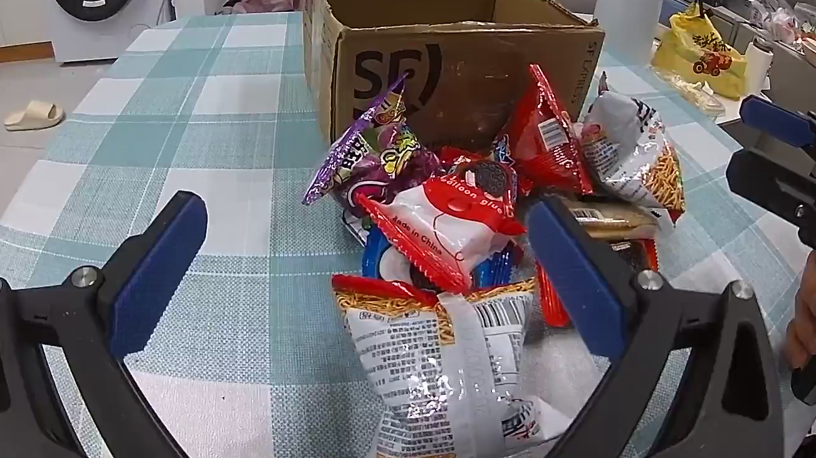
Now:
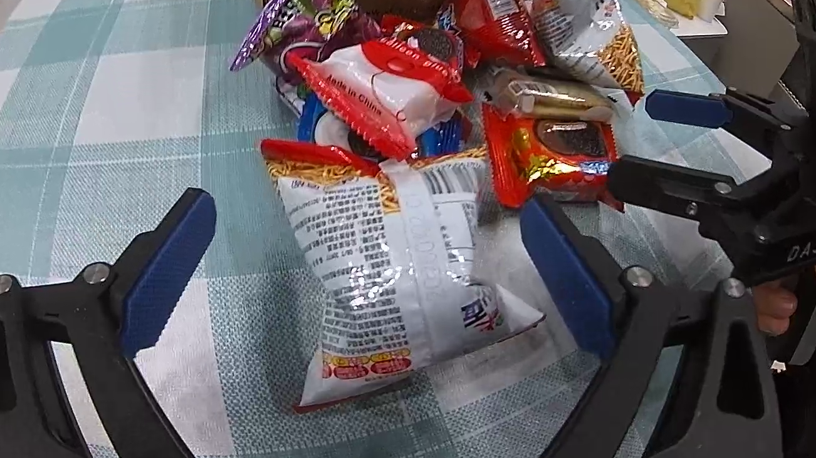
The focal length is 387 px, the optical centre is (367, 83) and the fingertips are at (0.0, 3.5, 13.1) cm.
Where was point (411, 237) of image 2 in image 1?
[464, 365]
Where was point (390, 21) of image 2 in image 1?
[449, 154]
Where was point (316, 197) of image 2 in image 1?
[382, 328]
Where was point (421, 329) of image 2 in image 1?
[467, 438]
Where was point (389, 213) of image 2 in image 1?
[446, 344]
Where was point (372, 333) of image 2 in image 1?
[424, 440]
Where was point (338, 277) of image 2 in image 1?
[398, 396]
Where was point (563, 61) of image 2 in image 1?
[610, 186]
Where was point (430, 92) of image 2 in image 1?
[486, 230]
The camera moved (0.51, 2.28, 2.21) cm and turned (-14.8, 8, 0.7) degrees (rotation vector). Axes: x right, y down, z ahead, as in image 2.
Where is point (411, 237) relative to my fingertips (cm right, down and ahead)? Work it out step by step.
Same point in image 1: (464, 365)
Lens distortion: too large to triangulate
Depth: about 12.7 cm
Right of the camera: about 1.6 cm
Down from the camera: about 5.4 cm
From the fingertips = (right, down, depth) - fingertips = (1.6, 5.4, 12.7) - (0.0, 3.5, 13.1) = (1.6, 1.9, -0.4) cm
Between the fingers? maybe
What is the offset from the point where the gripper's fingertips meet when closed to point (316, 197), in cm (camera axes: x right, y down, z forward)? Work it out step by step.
Same point in image 1: (382, 328)
Lens distortion: too large to triangulate
Depth: about 14.5 cm
Right of the camera: about -2.0 cm
Down from the camera: about 4.4 cm
From the fingertips = (right, down, depth) - fingertips = (-2.0, 4.4, 14.5) - (0.0, 3.5, 13.1) = (-2.0, 0.9, 1.4) cm
Between the fingers? maybe
